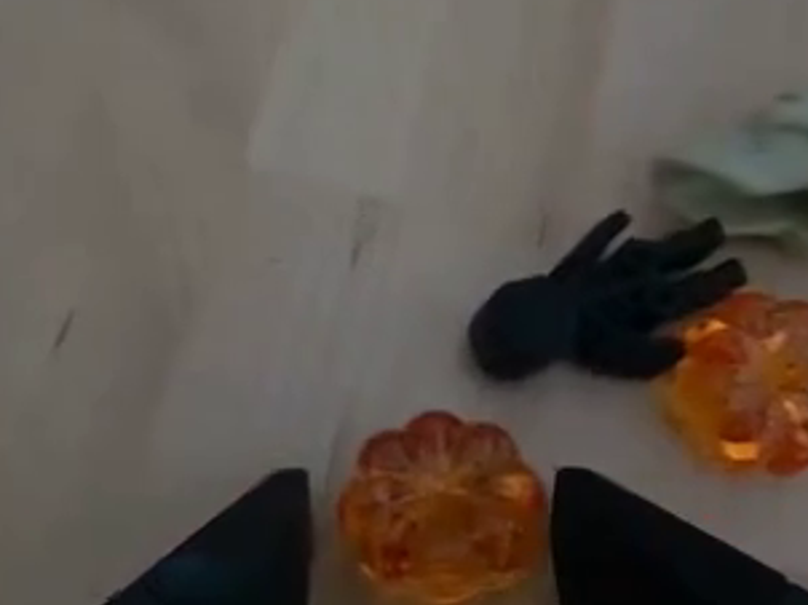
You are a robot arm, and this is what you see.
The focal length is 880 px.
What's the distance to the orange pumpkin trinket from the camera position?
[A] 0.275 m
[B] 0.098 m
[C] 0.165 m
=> [B]
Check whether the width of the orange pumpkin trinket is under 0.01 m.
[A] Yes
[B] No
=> [B]
